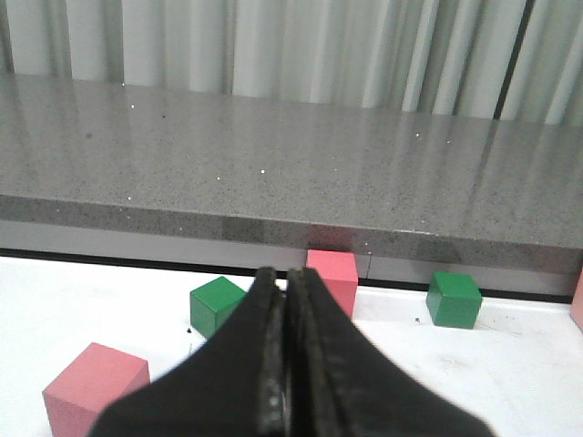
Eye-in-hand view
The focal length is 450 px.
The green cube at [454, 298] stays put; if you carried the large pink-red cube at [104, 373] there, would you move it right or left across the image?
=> right
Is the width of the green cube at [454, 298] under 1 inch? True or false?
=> false
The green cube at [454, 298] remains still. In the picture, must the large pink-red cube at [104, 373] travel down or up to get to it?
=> up
